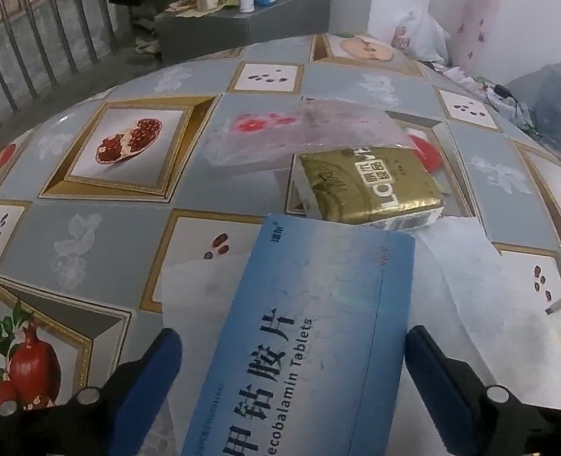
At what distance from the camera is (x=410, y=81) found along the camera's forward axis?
29.6 centimetres

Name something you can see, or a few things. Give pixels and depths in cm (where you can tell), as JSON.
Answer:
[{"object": "blue box", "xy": [298, 369], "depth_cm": 10.4}, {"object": "gold box", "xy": [370, 188], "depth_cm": 16.3}, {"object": "clear pink bag", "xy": [303, 134]}, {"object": "table", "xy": [112, 240], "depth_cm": 18.2}]

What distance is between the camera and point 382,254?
0.131 meters

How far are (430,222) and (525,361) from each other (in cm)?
10.2

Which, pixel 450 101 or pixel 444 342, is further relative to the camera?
pixel 450 101

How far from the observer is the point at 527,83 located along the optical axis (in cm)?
107.6

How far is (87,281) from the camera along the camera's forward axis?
0.165 metres

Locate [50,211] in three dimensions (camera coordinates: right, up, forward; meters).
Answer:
(-0.179, 0.015, 0.200)

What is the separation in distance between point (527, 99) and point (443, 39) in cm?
49.6

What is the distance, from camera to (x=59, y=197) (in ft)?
0.681

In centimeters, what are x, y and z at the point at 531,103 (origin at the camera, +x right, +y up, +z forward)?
(116.3, 61.5, 106.1)

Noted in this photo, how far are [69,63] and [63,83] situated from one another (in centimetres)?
14.2

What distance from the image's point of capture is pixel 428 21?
1131 millimetres

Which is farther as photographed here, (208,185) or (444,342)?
(208,185)

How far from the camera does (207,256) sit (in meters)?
0.174

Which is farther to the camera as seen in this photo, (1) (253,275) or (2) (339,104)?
(2) (339,104)

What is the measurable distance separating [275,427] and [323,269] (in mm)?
65

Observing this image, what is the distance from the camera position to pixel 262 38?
2.467 ft
